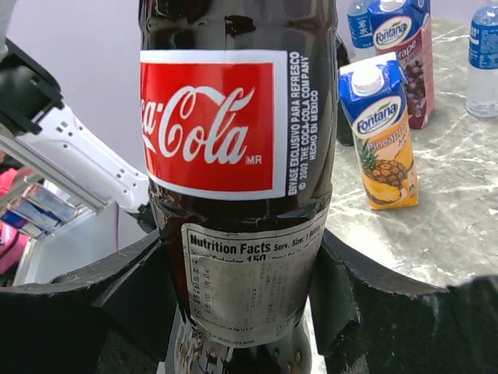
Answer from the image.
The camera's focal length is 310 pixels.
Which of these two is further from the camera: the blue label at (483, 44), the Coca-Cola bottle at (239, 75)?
The blue label
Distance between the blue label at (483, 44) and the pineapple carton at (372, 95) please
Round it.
Approx. 23 centimetres
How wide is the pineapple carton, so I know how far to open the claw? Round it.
Approx. 7 centimetres
